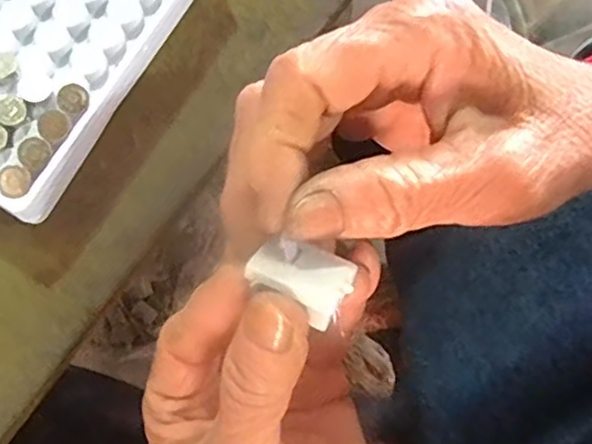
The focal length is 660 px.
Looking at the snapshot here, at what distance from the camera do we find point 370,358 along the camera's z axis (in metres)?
0.258

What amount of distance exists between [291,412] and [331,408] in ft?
0.048

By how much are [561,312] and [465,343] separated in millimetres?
52

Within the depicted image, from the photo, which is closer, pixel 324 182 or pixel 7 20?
pixel 324 182

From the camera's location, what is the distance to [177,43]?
0.855 feet

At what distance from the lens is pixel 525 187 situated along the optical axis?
0.590 feet

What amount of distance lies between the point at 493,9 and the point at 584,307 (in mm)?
484

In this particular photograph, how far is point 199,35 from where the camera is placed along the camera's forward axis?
26.3 cm

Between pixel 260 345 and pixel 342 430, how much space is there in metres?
0.070

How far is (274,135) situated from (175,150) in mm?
86

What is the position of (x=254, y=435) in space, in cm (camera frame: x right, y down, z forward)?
(-1.2, 5.9, 18.6)

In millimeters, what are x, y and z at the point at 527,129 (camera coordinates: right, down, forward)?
(58, -24, 183)

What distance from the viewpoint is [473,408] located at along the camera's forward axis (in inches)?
14.26

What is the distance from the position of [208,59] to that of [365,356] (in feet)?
0.428

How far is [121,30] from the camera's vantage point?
0.766 ft

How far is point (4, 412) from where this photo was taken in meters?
0.226

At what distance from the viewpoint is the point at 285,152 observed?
17.5cm

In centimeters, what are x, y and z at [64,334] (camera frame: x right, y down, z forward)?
(-8.5, 4.1, 23.3)

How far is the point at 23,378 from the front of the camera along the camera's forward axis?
22.9cm
